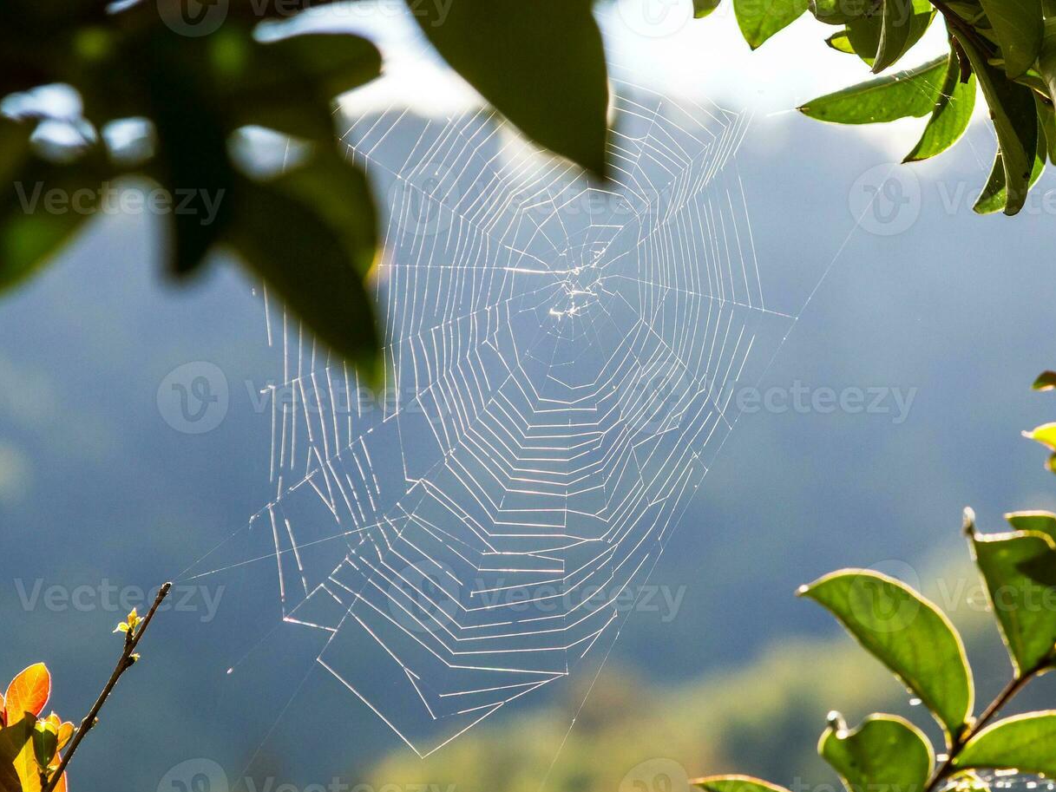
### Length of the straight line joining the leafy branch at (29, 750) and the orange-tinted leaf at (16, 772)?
8 millimeters

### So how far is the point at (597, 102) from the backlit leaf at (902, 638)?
196 millimeters

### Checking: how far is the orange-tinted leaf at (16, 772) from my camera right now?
298 millimeters

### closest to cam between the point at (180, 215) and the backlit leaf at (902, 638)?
the point at (180, 215)

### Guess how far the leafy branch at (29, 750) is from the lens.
305 millimeters

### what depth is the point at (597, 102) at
138 millimeters

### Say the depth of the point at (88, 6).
141 millimeters

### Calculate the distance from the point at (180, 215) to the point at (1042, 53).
238 millimeters

